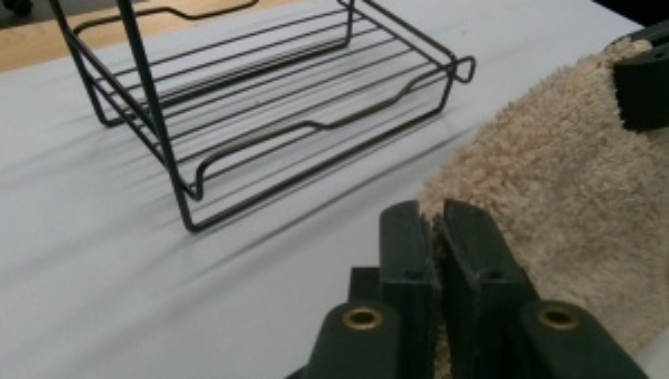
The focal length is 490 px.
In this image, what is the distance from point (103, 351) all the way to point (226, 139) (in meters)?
0.147

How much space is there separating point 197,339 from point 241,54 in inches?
9.38

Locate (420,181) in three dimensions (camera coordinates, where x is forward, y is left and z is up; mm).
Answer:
(298, -54, 5)

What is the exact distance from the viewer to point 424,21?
452 mm

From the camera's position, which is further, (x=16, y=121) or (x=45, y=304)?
(x=16, y=121)

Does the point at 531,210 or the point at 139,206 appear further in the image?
the point at 139,206

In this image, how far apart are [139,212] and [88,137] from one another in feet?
0.239

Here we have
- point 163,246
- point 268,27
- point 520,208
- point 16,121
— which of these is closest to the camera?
point 520,208

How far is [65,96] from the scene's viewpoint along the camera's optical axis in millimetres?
331

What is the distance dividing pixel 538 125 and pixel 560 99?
13mm

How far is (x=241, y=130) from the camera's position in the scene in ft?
1.053

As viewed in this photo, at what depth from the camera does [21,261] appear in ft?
0.788

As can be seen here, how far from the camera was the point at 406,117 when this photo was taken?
13.54 inches

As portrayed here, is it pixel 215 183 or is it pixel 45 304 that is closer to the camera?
pixel 45 304

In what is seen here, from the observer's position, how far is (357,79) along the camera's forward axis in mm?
373

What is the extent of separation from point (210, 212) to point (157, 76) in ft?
0.452

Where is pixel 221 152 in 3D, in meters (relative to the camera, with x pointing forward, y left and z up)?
(0.285, 0.063, 0.021)

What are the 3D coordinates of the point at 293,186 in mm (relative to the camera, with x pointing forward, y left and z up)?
(287, 23, 2)

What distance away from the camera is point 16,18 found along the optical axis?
60.91 inches

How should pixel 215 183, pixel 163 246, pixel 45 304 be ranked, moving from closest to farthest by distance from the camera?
1. pixel 45 304
2. pixel 163 246
3. pixel 215 183

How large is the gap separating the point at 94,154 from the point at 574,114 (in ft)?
0.854

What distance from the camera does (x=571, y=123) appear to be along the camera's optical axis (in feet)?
0.464

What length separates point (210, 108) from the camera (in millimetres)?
334
